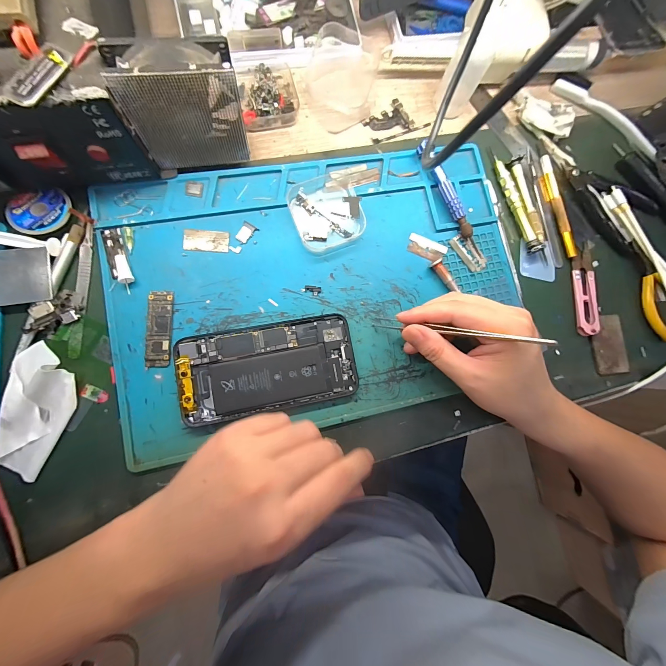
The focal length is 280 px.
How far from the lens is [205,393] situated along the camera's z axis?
0.775ft

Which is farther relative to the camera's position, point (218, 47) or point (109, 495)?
point (109, 495)

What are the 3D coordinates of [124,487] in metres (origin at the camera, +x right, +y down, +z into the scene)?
(-0.168, 0.124, 0.226)

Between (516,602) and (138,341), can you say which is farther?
(516,602)

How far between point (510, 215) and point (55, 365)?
44.3 cm

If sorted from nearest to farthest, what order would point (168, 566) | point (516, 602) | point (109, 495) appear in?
1. point (168, 566)
2. point (109, 495)
3. point (516, 602)

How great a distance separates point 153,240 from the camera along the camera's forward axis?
248 mm

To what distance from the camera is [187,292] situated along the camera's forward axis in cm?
24.7

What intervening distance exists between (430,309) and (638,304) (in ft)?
0.874

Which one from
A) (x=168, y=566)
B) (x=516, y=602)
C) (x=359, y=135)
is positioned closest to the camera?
(x=168, y=566)

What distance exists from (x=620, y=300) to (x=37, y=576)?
1.752 ft

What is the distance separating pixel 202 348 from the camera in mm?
238

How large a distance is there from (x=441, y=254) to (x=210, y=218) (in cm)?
22.4

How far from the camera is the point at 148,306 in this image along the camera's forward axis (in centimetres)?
23.8

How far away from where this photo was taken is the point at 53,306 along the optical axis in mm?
225

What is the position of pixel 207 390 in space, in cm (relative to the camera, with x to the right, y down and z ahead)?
(-10.6, 4.9, 23.7)

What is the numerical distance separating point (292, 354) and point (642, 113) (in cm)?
50.0

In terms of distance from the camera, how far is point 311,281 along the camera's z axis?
263 mm

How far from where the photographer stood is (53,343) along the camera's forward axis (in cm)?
22.7

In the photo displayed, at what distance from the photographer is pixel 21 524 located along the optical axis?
0.686 ft

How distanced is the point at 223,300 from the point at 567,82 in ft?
1.462

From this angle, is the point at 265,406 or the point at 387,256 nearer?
the point at 265,406

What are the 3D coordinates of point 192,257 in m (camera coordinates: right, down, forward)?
(-0.125, -0.068, 0.250)
